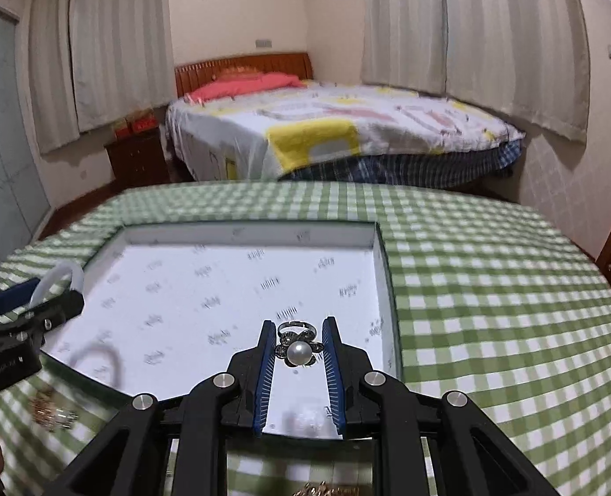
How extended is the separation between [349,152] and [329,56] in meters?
2.299

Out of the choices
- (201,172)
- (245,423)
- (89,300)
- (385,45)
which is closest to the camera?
(245,423)

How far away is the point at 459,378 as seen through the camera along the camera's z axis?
161 mm

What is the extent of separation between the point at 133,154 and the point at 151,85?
64.6cm

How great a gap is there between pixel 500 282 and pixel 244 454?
0.289 meters

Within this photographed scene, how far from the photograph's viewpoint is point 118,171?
1716mm

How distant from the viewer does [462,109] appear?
3.650ft

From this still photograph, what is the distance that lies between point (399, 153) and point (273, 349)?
69.4cm

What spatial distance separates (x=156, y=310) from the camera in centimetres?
23.0

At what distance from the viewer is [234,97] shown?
168.9cm

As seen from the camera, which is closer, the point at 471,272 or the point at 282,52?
the point at 471,272

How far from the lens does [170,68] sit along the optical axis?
171.5 centimetres

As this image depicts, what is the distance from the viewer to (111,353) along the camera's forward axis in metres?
0.185

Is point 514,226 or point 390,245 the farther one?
point 514,226

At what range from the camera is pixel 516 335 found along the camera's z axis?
181mm

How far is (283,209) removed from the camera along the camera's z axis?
1.349ft

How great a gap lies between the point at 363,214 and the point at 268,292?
20.6 cm

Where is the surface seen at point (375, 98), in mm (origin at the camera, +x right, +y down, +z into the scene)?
(333, -711, 1111)

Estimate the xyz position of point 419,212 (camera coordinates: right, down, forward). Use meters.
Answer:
(0.174, -0.055, 0.385)

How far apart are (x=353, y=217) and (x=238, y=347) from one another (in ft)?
0.831

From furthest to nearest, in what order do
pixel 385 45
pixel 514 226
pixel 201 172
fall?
pixel 385 45 → pixel 201 172 → pixel 514 226

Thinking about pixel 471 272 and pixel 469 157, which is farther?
pixel 469 157

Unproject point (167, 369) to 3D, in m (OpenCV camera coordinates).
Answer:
(-0.109, 0.095, 0.178)
